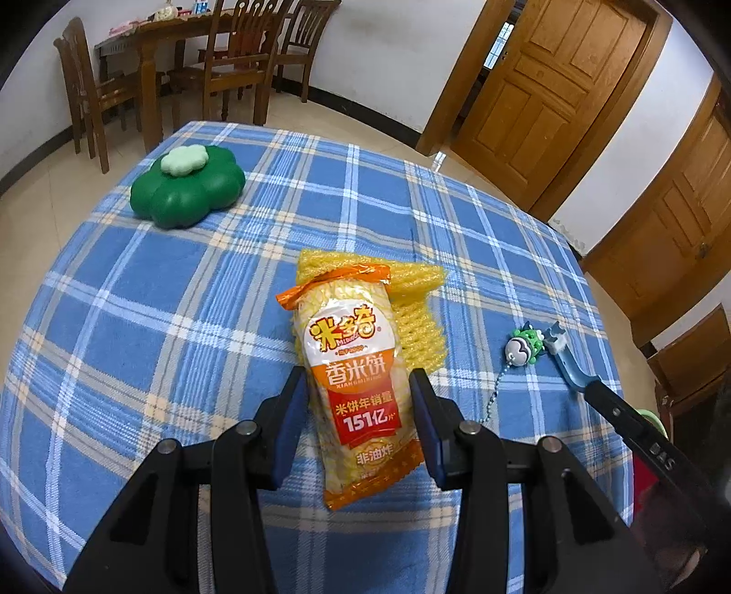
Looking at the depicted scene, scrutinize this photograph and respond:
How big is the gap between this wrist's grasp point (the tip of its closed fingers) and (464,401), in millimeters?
70

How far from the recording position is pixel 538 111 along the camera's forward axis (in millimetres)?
1234

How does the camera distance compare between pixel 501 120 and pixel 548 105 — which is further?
pixel 501 120

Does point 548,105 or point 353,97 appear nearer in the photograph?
point 548,105

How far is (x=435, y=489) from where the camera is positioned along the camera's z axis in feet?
0.396

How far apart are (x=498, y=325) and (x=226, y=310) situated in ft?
0.618

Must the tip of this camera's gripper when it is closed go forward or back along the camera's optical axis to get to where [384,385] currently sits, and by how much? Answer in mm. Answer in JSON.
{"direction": "back", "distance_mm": 27}

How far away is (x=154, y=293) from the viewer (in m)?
0.135

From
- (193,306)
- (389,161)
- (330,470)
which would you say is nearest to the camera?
(330,470)

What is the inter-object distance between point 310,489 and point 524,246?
0.310 m

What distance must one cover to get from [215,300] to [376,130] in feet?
6.439

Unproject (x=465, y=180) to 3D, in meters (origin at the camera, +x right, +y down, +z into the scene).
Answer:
(0.670, -0.789, 1.617)

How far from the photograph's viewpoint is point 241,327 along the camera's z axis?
142 mm

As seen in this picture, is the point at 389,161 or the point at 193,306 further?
the point at 389,161

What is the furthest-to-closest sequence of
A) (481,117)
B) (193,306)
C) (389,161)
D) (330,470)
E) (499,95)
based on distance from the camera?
(481,117), (499,95), (389,161), (193,306), (330,470)

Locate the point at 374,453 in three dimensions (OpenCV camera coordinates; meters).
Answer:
(0.005, 0.058, 0.097)

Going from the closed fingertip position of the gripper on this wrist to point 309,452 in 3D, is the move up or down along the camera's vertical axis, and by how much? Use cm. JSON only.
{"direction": "down", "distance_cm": 3.6}

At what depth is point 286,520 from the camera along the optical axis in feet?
0.314

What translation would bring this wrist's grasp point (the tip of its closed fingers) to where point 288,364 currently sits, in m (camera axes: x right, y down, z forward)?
(-0.038, -0.003, 0.009)

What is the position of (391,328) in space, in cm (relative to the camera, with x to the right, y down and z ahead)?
(1.2, 1.0, 11.0)

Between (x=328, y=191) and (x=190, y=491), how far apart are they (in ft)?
0.750

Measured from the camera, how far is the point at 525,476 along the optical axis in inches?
2.36

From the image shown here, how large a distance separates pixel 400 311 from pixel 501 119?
2.062m

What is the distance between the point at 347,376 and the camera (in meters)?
0.101

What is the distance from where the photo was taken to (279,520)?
9.5cm

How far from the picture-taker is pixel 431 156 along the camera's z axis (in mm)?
1674

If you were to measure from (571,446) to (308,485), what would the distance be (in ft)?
0.643
